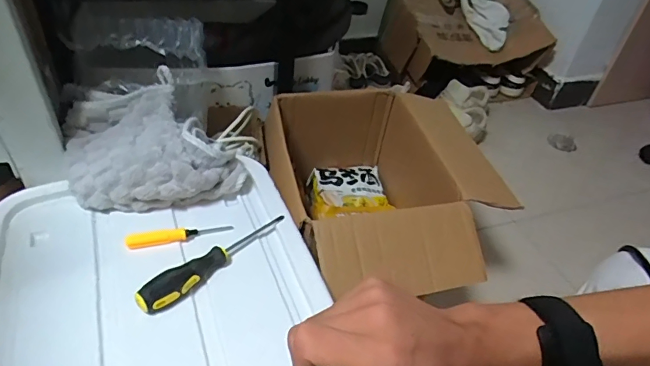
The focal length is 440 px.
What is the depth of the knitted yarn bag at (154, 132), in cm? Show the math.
Opposite edges: (64, 154), (253, 156)
Real size across the view ≈ 26.7 cm
Apparent size = √((253 - 64)² + (156 - 154)²) = 189 px
Distance = focal length × real size / apparent size = 440 × 26.7 / 189 = 62.2 cm
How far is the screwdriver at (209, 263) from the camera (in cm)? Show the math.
Opposite edges: (140, 309), (281, 215)
Real size across the view ≈ 20.2 cm
Apparent size = √((281 - 140)² + (309 - 215)²) = 169 px
Distance = focal length × real size / apparent size = 440 × 20.2 / 169 = 52.6 cm
